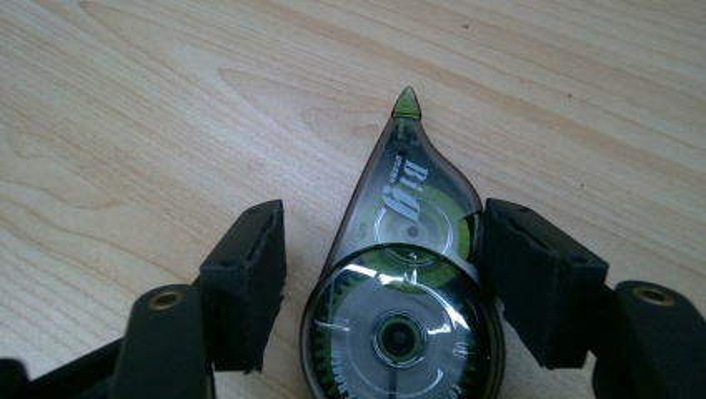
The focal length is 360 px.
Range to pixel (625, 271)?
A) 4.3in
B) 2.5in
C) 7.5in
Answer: A
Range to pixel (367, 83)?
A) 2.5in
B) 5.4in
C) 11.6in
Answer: B
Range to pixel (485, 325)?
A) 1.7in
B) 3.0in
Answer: B
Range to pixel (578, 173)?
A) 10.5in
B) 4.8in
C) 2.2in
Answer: B
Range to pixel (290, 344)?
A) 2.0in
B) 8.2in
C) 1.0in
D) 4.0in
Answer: D
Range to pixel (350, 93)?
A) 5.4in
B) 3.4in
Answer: A
